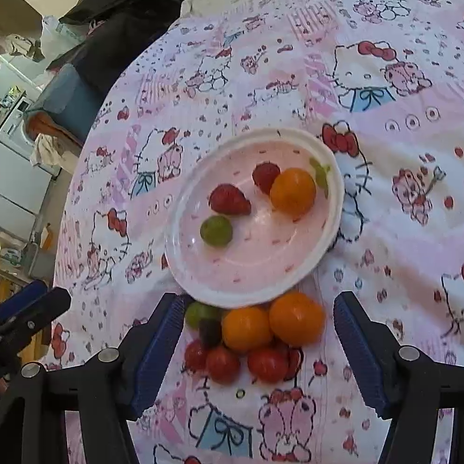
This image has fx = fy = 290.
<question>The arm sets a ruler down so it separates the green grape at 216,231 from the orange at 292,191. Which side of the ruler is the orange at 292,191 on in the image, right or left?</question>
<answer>right</answer>
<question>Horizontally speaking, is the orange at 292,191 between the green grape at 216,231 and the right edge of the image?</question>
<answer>yes</answer>
